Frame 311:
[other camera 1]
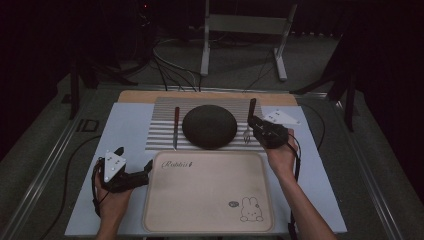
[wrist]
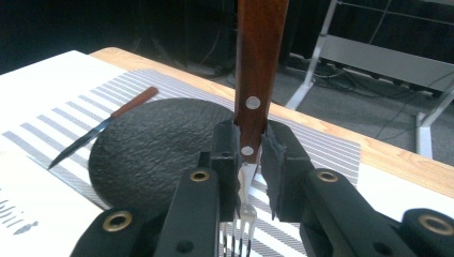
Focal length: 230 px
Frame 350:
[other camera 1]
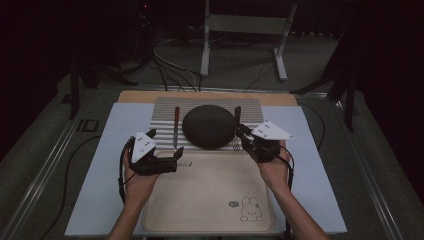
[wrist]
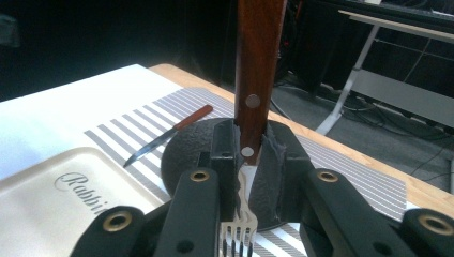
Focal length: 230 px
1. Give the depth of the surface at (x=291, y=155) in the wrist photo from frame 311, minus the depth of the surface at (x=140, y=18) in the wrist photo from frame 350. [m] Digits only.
-1.10
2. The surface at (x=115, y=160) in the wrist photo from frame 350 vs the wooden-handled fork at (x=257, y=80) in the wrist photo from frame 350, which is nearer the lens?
wooden-handled fork at (x=257, y=80) in the wrist photo from frame 350
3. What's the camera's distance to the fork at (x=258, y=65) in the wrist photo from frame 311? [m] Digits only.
0.08
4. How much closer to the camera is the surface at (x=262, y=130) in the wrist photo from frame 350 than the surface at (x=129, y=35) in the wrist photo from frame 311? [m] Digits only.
1.32
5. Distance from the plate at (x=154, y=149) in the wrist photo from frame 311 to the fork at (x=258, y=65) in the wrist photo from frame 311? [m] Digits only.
0.26
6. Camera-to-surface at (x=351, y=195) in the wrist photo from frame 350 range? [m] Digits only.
0.06
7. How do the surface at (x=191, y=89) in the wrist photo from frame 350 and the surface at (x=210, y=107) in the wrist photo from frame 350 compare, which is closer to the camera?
surface at (x=210, y=107) in the wrist photo from frame 350
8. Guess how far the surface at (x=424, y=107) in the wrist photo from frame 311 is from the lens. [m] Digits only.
1.62
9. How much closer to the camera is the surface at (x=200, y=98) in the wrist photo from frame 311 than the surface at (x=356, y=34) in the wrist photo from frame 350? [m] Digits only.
1.25
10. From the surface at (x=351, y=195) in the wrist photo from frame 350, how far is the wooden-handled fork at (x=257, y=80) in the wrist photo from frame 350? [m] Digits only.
0.04
